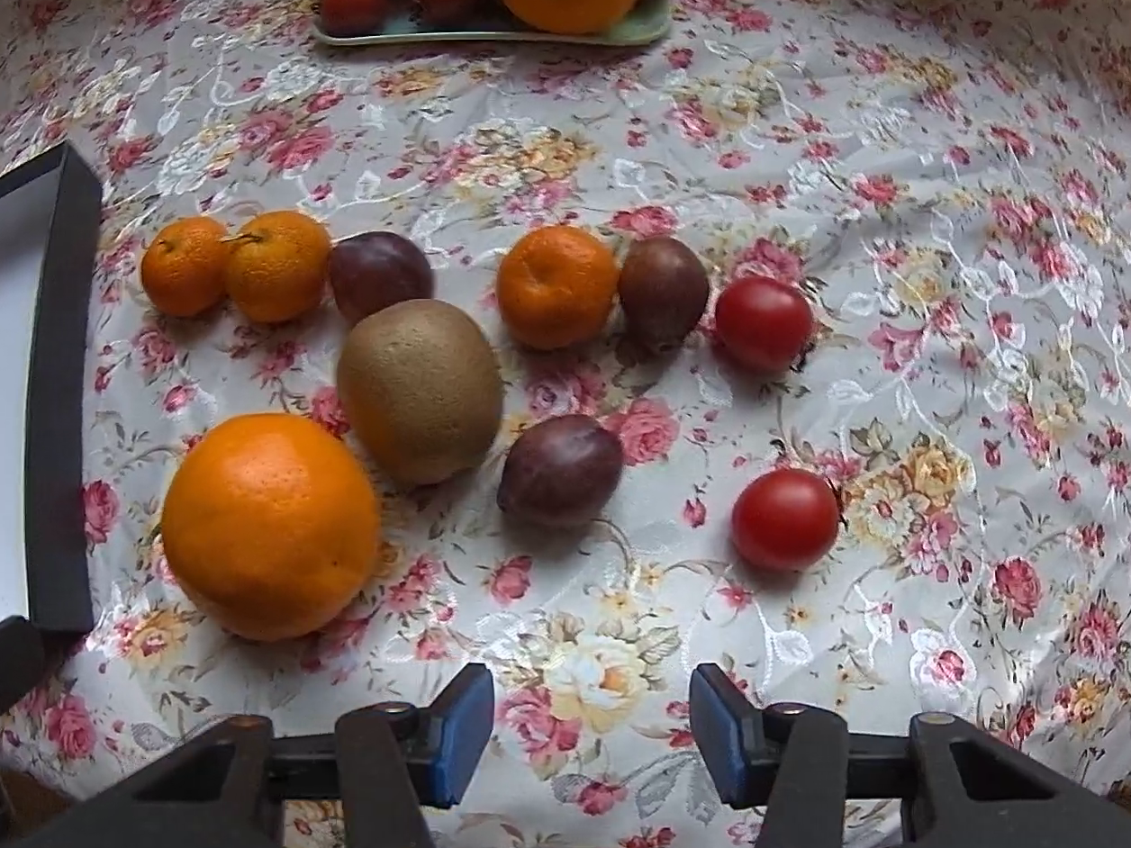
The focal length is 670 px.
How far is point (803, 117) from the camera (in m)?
0.27
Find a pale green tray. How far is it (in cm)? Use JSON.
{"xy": [649, 22], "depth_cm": 26.4}
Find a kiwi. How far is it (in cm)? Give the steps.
Pixel: (419, 380)
Endpoints: (351, 422), (495, 358)
Apparent size = √((495 − 351)² + (422 − 358)²) = 158 px
Actual size ≈ 4.7 cm
Distance from the camera = focal length × actual size ÷ apparent size = 670 × 4.7 ÷ 158 = 19.9 cm
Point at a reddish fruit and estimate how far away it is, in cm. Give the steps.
Pixel: (784, 514)
Endpoints: (731, 519), (839, 519)
Apparent size = 839 − 731 = 108 px
Actual size ≈ 3.4 cm
Distance from the camera = focal length × actual size ÷ apparent size = 670 × 3.4 ÷ 108 = 21.1 cm
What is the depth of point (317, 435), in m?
0.17
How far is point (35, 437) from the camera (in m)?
0.17
